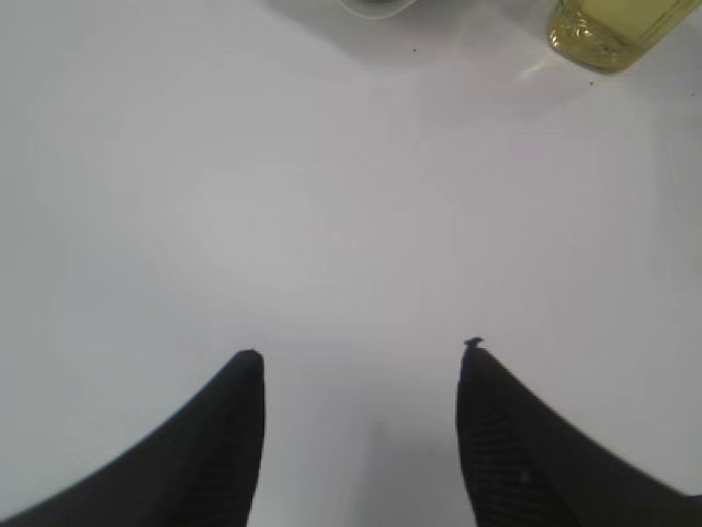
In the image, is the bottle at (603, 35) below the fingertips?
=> no
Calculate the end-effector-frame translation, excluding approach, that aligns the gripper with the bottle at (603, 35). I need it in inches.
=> right 5.8; up 2.9
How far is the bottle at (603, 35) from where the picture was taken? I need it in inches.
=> 12.9
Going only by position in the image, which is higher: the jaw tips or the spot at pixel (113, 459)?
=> the jaw tips
